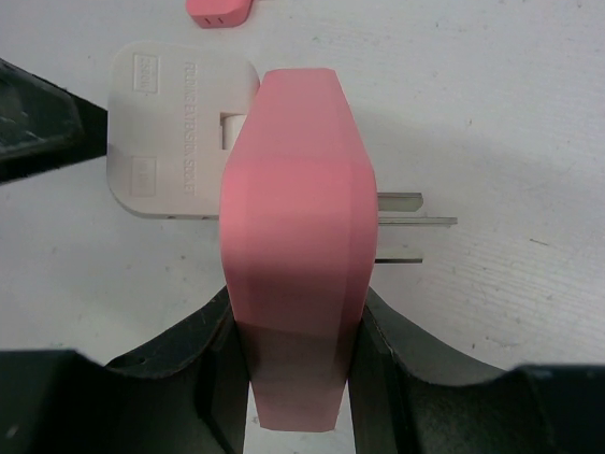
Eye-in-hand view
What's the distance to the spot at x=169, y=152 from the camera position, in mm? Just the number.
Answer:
150
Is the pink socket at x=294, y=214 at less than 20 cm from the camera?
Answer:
yes
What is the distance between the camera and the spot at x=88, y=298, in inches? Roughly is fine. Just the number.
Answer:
13
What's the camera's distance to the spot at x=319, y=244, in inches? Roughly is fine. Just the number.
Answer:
3
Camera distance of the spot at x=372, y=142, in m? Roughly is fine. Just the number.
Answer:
0.28
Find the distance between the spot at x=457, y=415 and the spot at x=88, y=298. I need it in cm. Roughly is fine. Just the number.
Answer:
34
